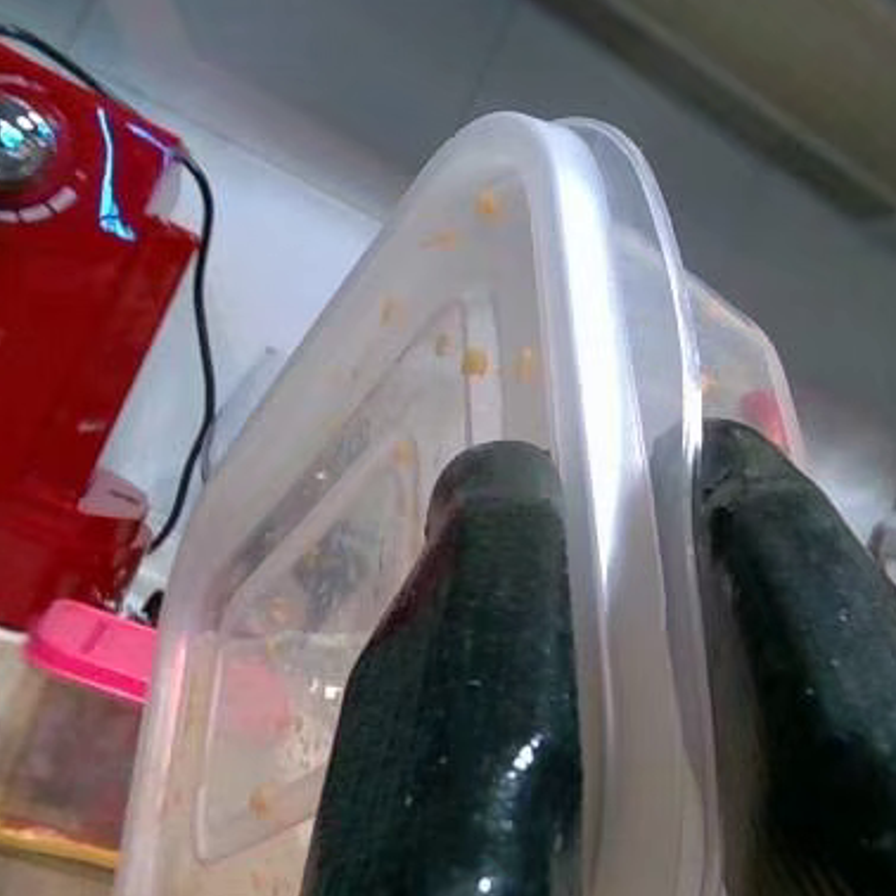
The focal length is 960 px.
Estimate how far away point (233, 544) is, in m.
0.240
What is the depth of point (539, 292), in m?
0.116
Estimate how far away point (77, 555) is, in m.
0.528
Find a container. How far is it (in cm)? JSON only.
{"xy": [48, 788], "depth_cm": 30.8}
